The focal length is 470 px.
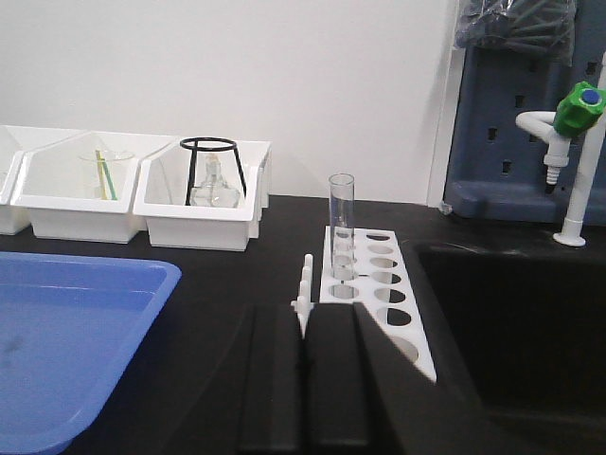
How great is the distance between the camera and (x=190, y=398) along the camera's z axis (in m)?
0.373

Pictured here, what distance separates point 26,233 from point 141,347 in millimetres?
341

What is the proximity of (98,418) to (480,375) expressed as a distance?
575mm

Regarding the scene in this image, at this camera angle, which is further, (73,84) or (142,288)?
(73,84)

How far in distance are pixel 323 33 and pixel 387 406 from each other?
2.575 feet

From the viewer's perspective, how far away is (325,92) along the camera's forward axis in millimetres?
818

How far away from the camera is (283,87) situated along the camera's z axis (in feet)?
2.689

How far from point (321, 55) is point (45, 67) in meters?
0.482

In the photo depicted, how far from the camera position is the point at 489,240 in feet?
2.350

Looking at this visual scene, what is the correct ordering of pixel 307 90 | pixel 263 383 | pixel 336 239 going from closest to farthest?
pixel 263 383 → pixel 336 239 → pixel 307 90

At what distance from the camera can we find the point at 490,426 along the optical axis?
0.234 feet

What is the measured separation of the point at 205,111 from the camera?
0.841 metres

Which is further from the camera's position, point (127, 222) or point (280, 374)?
point (127, 222)

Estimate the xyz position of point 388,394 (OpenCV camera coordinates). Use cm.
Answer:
(1.4, 3.0, 7.9)

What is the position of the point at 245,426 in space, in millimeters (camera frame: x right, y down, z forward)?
(-9, 33, 76)

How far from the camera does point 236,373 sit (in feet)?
0.294

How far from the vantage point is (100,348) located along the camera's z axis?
424 millimetres

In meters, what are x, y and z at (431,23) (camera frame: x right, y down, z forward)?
(0.207, -0.312, 0.771)

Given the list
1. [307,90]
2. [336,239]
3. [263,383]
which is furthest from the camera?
[307,90]

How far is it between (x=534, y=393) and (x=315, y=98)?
1.933ft

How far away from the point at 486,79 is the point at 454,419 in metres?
0.788

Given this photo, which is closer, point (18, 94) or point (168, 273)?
point (168, 273)

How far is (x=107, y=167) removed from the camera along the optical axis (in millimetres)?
665
